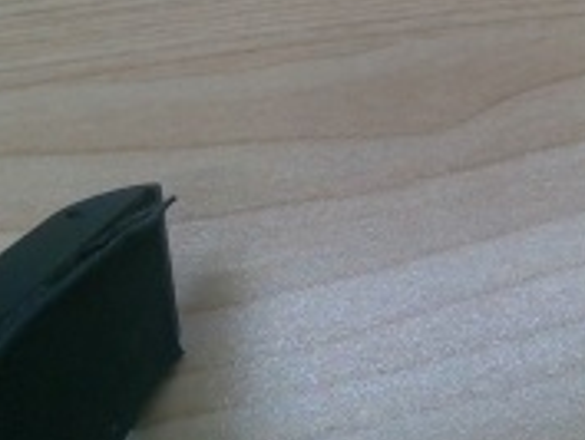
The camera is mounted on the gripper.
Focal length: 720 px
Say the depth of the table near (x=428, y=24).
~11.7 cm
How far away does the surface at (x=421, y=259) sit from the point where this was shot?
~10.2 cm
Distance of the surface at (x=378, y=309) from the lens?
~10.0 cm
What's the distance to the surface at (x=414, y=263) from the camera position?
~10.1 cm
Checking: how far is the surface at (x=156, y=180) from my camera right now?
~11.5 cm
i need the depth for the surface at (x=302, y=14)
~12.3 cm
